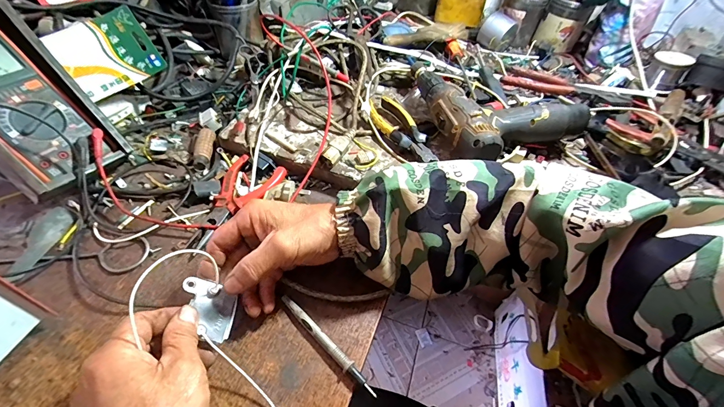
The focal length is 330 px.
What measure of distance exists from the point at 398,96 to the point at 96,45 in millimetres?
420

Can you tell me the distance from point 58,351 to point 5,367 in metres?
0.036

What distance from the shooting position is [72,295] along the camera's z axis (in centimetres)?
31.2

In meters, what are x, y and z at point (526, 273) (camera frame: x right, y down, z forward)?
(0.166, 0.071, 0.330)

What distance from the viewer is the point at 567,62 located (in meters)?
0.640

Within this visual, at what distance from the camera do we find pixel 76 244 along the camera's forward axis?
13.55 inches

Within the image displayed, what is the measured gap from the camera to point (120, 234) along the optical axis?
358 mm

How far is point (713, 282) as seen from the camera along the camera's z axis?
21.3 cm

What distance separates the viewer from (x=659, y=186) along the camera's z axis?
1.444 ft

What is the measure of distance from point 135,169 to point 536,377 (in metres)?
0.919

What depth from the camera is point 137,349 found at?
216mm

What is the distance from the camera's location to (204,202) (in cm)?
39.3

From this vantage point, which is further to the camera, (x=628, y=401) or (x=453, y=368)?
(x=453, y=368)

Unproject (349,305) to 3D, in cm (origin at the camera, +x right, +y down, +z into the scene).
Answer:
(-1.3, 10.4, 33.3)

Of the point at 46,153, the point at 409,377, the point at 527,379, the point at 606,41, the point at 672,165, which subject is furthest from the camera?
the point at 409,377

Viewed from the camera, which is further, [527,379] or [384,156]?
[527,379]

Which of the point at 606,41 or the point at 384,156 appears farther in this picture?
the point at 606,41

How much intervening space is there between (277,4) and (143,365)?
1.912 feet

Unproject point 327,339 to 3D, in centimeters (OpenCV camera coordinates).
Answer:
(-3.2, 12.6, 29.9)

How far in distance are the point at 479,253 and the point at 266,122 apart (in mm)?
330

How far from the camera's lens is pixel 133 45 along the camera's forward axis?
1.399ft

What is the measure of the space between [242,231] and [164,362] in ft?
0.374

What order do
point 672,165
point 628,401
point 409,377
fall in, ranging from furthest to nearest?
point 409,377
point 672,165
point 628,401
